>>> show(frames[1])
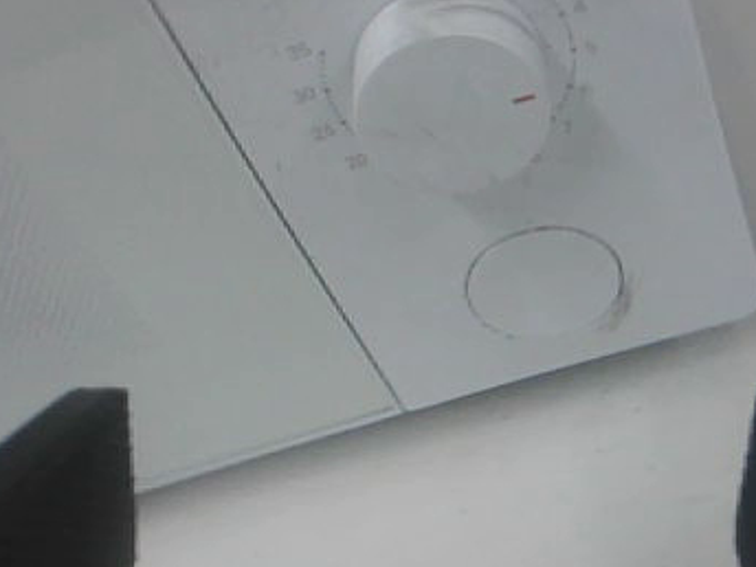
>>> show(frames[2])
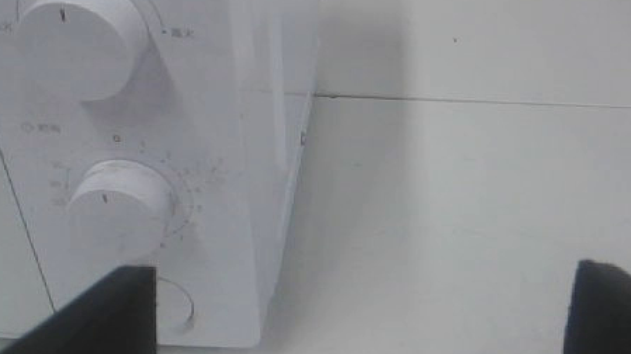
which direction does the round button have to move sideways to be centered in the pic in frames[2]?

right

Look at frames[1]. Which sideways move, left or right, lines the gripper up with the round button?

right

